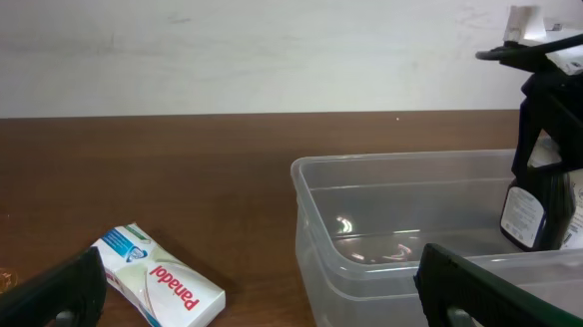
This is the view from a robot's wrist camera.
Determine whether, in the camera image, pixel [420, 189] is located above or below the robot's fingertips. above
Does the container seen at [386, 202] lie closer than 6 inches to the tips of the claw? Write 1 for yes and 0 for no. 0
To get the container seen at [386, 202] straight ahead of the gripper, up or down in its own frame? down
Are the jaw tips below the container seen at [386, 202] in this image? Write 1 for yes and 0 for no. 1
